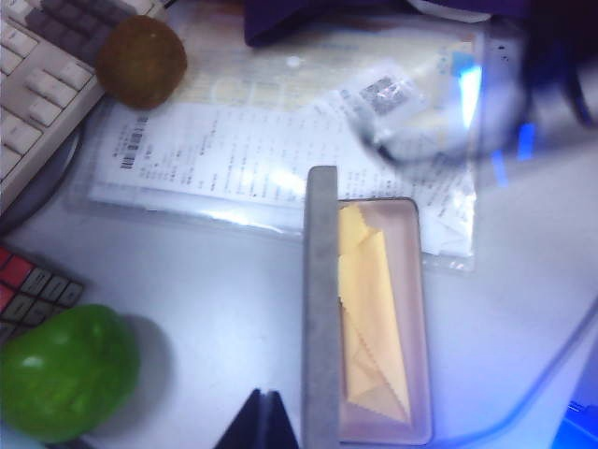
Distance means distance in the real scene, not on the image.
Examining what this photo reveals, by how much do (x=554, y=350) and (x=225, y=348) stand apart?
0.217 meters

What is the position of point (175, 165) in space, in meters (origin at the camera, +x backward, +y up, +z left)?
(-0.341, 0.049, 0.106)

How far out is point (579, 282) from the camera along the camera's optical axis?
0.287 m

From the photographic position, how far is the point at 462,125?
1.072 ft

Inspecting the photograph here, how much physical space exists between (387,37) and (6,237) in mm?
352

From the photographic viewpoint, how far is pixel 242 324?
0.300 meters

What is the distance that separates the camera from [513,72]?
0.341m

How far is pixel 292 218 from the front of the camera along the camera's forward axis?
1.044ft

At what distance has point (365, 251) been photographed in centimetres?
29.8

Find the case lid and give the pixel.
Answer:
(320, 310)

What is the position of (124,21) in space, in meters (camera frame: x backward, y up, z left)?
(-0.328, 0.157, 0.140)

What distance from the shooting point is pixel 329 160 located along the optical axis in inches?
12.86

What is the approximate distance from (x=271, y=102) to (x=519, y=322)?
0.805 feet

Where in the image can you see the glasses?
(378,149)

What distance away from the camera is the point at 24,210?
0.338 metres

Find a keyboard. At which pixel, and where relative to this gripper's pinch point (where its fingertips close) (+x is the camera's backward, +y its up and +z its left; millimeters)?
[37, 84], offset (-244, 150, 205)

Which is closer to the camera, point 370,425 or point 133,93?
point 370,425

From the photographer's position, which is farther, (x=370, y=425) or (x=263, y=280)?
(x=263, y=280)

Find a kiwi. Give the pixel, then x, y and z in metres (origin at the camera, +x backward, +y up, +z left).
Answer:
[141,61], at (-0.319, 0.123, 0.124)

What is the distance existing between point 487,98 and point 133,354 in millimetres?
315

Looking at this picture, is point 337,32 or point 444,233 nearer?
point 444,233

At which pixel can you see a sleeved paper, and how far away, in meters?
(244, 159), 0.335 meters
